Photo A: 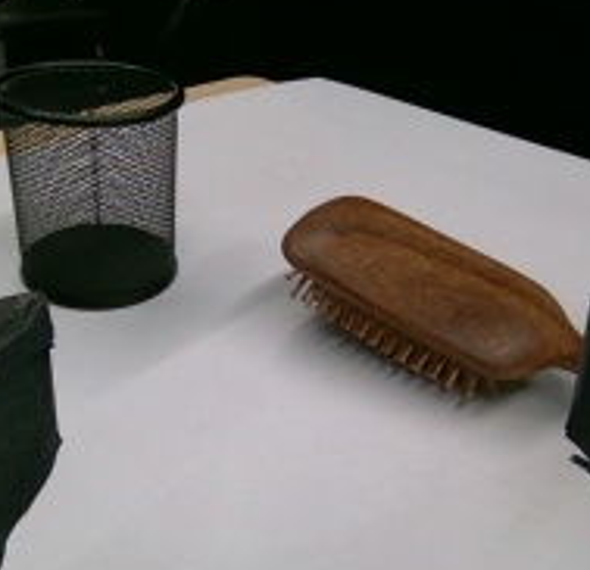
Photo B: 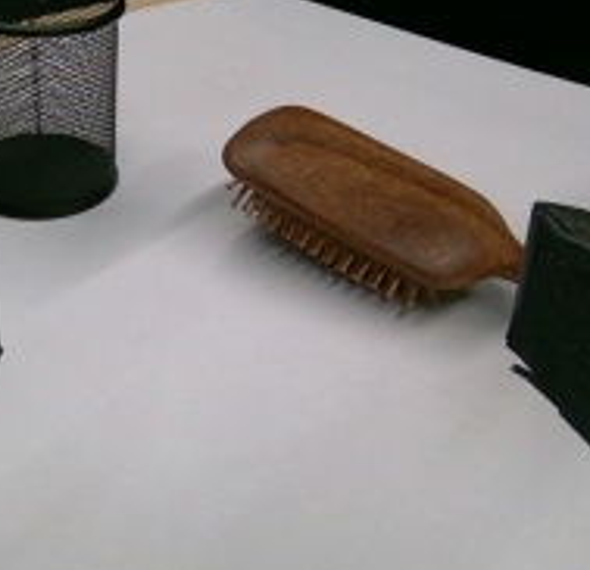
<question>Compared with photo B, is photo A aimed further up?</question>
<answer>yes</answer>
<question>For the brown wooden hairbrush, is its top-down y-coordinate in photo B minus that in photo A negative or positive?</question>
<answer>negative</answer>
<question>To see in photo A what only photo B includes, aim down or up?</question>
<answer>down</answer>
